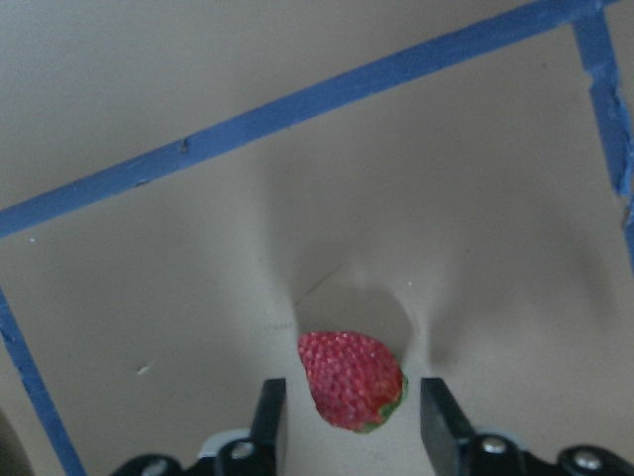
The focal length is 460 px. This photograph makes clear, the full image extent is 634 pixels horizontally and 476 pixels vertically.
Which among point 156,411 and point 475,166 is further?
point 156,411

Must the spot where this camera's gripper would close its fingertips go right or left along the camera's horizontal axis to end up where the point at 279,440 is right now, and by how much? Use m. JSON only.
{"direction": "left", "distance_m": 0.023}

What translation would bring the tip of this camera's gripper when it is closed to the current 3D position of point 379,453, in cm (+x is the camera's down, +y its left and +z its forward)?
(2.5, -1.2, 1.7)

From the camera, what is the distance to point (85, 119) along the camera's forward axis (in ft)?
0.550

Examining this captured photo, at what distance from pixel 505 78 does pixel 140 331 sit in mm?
161

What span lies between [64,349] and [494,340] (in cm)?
16.7

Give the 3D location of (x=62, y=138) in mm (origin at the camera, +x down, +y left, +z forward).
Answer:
(-38, 95, 170)

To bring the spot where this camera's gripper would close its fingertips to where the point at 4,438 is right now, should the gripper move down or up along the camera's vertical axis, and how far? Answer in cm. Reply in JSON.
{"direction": "down", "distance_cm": 2.8}

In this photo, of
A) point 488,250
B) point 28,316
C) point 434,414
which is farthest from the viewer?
point 28,316

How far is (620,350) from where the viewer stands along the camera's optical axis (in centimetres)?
15.9

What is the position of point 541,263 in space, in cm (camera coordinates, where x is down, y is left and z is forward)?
(0.8, -7.6, 15.7)

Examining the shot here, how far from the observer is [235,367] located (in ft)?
0.584

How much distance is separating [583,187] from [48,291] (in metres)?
0.201

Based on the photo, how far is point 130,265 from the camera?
176 millimetres

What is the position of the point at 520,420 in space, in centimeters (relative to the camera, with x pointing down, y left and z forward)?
(6.6, -7.4, 16.8)

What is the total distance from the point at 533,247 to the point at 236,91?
0.115 meters

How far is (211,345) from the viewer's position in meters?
0.178

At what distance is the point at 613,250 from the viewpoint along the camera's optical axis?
154 millimetres

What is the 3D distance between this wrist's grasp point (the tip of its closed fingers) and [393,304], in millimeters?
38

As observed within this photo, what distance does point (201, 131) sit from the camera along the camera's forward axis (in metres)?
0.163

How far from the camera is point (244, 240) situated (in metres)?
0.168

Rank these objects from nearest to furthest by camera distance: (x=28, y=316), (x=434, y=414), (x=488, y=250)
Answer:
(x=434, y=414) < (x=488, y=250) < (x=28, y=316)

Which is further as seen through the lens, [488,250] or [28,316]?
[28,316]

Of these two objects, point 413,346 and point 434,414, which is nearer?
point 434,414

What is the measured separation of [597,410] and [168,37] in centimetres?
20.1

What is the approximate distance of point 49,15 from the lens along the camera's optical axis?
0.163 metres

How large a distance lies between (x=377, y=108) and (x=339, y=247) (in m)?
0.049
